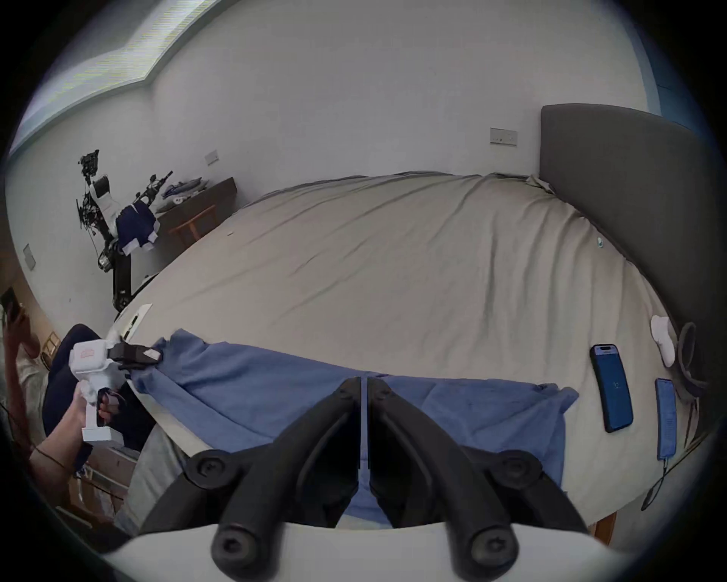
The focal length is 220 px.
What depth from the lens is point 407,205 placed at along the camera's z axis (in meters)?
0.745

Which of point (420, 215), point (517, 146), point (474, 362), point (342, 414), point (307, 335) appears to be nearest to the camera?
point (342, 414)

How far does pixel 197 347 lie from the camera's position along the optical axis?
0.347 metres

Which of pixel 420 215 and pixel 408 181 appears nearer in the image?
pixel 420 215

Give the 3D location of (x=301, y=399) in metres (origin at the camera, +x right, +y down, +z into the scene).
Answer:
(-0.083, 0.145, 0.259)

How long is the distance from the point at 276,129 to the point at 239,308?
140.4cm

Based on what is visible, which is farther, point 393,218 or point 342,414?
point 393,218

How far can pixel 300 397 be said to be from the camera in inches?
10.34

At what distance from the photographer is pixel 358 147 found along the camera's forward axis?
1.164 metres

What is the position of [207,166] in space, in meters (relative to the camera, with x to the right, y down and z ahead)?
(-1.416, -1.140, 1.402)

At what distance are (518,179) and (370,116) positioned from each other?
3.174 feet

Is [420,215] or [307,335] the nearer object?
[307,335]

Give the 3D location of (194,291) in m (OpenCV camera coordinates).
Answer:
(-0.530, 0.000, 0.544)

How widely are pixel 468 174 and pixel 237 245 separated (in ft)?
4.305

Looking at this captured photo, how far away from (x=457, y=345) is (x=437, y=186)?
0.874 meters

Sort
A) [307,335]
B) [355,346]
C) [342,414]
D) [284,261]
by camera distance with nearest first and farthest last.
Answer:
1. [342,414]
2. [355,346]
3. [307,335]
4. [284,261]

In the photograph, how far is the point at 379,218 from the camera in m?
0.680

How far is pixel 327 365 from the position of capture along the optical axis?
30.2 centimetres

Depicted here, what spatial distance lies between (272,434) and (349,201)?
2.885 feet

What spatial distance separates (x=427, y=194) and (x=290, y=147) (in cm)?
106.9

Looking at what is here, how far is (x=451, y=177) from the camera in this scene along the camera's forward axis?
1.024m

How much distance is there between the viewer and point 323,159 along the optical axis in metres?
1.261

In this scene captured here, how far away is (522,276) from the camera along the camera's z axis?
368 mm
